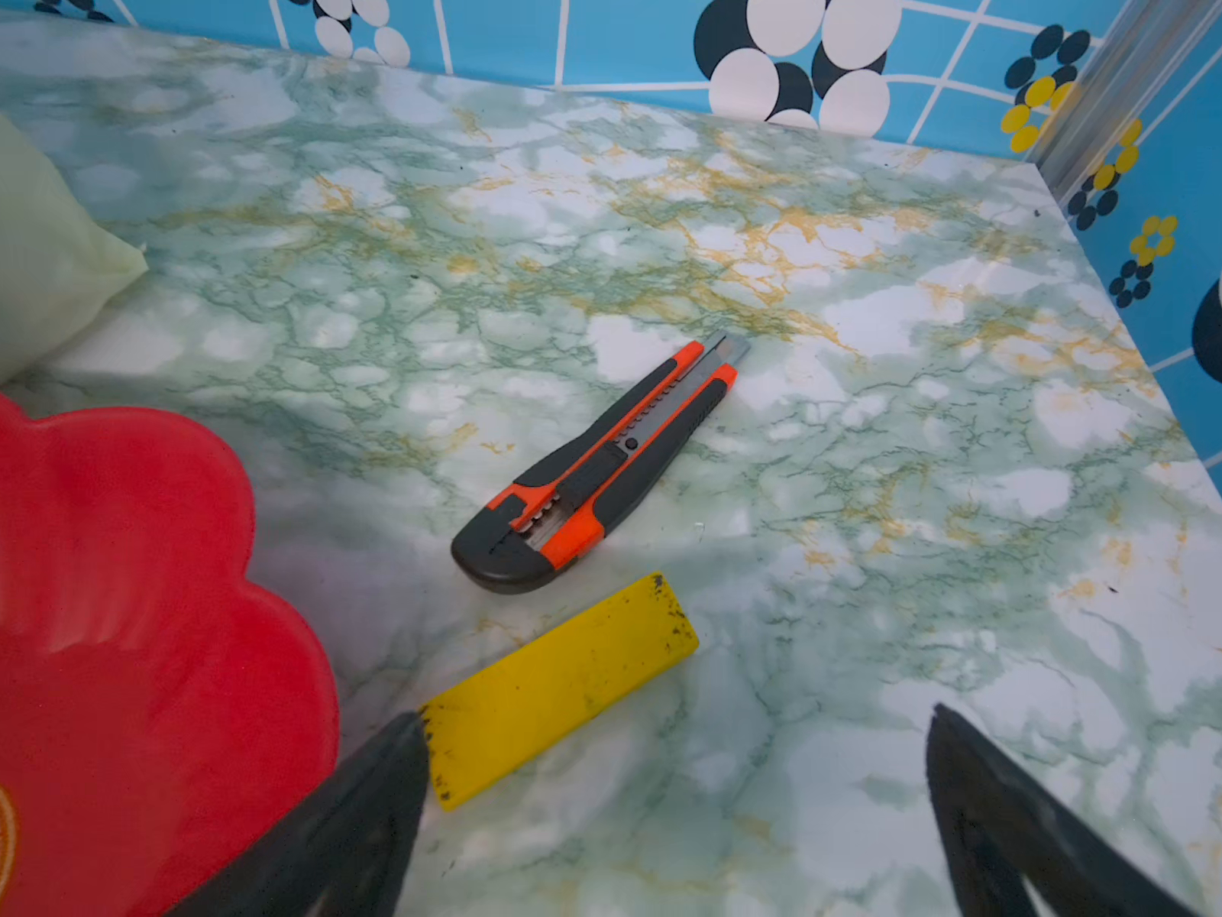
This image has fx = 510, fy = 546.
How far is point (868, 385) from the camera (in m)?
0.269
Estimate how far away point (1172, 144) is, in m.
0.359
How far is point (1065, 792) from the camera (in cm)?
18.5
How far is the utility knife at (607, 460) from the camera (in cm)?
20.9
